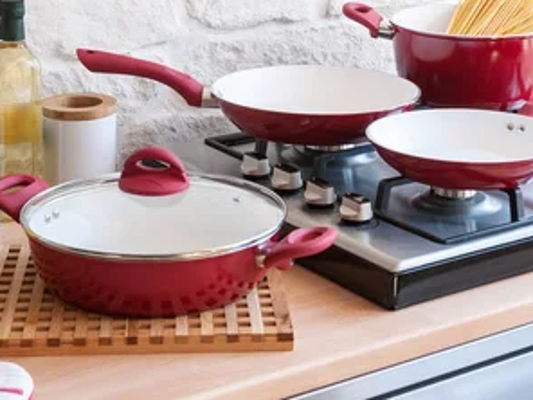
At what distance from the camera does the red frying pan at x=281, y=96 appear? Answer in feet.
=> 7.9 feet
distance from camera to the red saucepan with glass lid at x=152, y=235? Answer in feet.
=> 6.5 feet
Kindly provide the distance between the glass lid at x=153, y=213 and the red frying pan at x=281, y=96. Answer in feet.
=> 1.4 feet
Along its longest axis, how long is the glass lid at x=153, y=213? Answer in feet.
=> 0.9 feet
